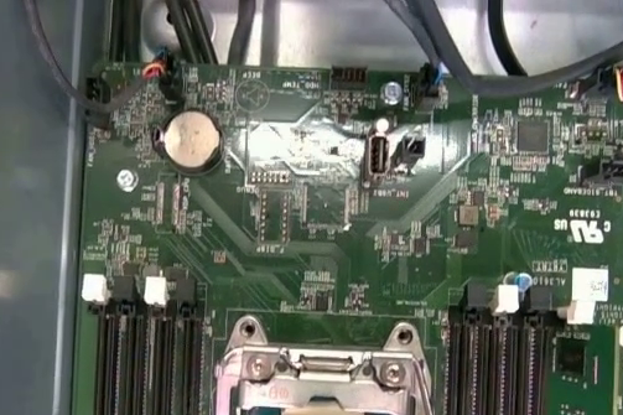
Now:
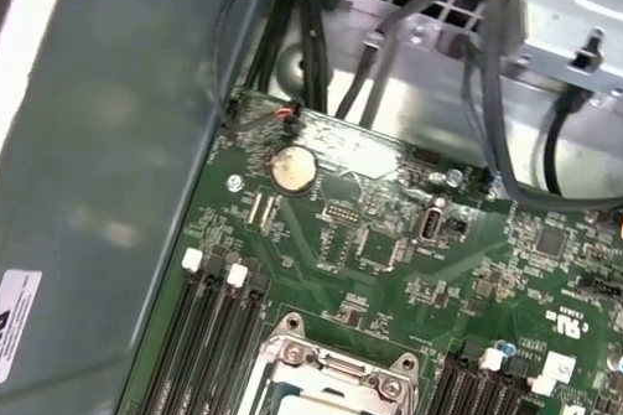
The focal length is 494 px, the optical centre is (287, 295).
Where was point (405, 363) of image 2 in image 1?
[401, 337]
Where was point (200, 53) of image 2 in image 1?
[6, 16]
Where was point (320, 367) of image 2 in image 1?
[296, 373]
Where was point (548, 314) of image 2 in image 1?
[556, 223]
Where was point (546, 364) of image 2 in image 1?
[574, 286]
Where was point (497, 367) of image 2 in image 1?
[515, 307]
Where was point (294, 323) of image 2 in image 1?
[250, 329]
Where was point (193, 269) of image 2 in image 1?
[100, 299]
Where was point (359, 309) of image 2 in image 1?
[325, 287]
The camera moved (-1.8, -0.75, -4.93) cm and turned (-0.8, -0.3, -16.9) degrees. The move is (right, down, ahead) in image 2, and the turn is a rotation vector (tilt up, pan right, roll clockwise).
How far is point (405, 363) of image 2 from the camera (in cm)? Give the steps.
Same point in image 1: (401, 337)
Lens distortion: small
Without the rotation = (401, 337) rotated by (0.8, 0.3, 16.9) degrees = (387, 362)
Shift in x = 387 - 405 = -18 px
Pixels from centre = 387 - 287 = 100 px
Depth = (focal length * move right - pixels from centre * move ahead) / shift = (494 * (-1.8) - 100 * (-4.93)) / (-18) = (-889.2 - (-493)) / (-18) = -396.2 / (-18) = 22.0 cm
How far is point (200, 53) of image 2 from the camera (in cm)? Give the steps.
Same point in image 1: (6, 16)
Lens distortion: small
Without the rotation = (6, 16) rotated by (0.8, 0.3, 16.9) degrees = (102, -62)
Shift in y = -62 - 53 = -115 px
Pixels from centre = -62 - 295 = -357 px
Depth = (focal length * move down - pixels from centre * move ahead) / shift = (494 * (-0.75) - (-357) * (-4.93)) / (-115) = (-370.5 - 1760.01) / (-115) = -2130.51 / (-115) = 18.5 cm
